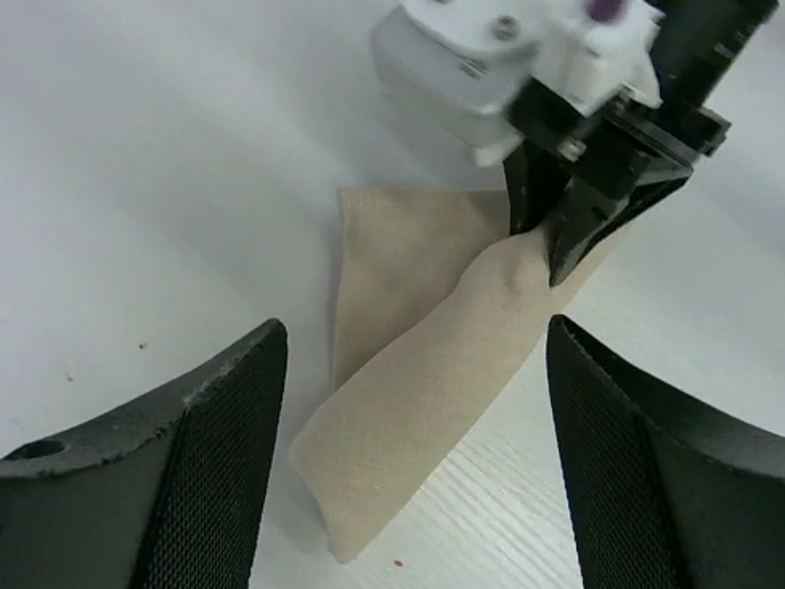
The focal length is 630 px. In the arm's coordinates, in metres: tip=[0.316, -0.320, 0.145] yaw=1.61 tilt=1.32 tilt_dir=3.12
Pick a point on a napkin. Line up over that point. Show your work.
Napkin: at (395, 413)
Where the gripper would land: (351, 419)
Offset right in the picture ≈ 0.018 m
Offset up in the picture ≈ 0.003 m
Picture right, in the arm's axes = (cos(yaw), sin(yaw)) = (cos(1.61), sin(1.61)) = (-0.039, 0.999)
Picture up, in the arm's axes = (-sin(yaw), cos(yaw)) = (-0.999, -0.039)
Move = offset right · picture right + offset up · picture up = 0.018 · (-0.039, 0.999) + 0.003 · (-0.999, -0.039) = (-0.004, 0.018) m
Goal = tip + move = (0.316, -0.320) + (-0.004, 0.018) = (0.312, -0.302) m
Distance to move = √((-0.004)² + 0.018²) = 0.018 m
Already lined up (within 0.02 m)? 0.018 < 0.02, so yes
